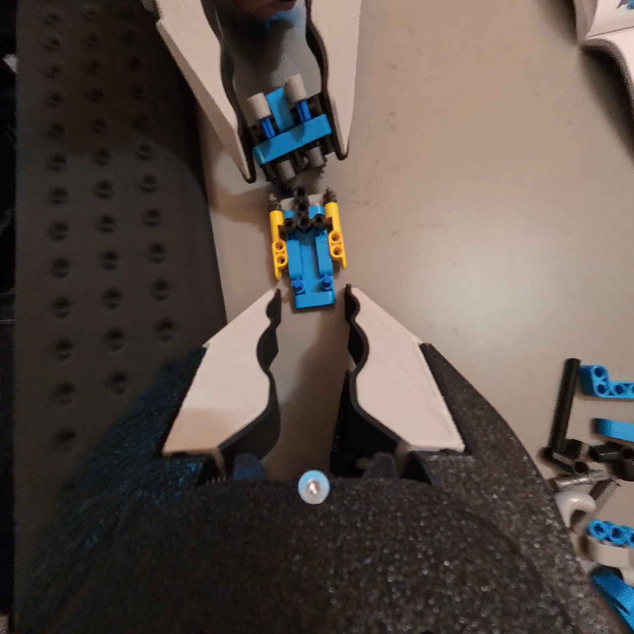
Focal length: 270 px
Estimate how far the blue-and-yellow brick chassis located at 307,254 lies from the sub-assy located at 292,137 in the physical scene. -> I get 0.056 metres.
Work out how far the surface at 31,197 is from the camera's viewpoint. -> Roughly 0.145 metres.
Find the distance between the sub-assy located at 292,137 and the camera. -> Depth: 0.125 metres.
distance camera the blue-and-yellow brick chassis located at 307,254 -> Looks like 0.153 metres.
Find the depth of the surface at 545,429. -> 0.136 metres, roughly.
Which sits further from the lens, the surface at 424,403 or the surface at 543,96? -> My answer is the surface at 543,96.
